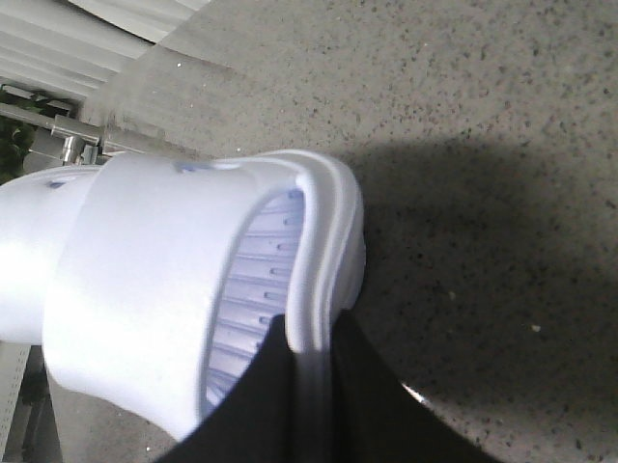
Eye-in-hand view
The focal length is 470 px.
the depth at the surface at [269, 58]?
A) 20 cm
B) 10 cm
C) 38 cm
Answer: C) 38 cm
distance camera the surface at [21, 46]
A) 28 cm
B) 53 cm
C) 100 cm
Answer: C) 100 cm
Which one is closer up, the surface at [127, 363] or the surface at [442, 84]?
A) the surface at [442, 84]
B) the surface at [127, 363]
Answer: B) the surface at [127, 363]
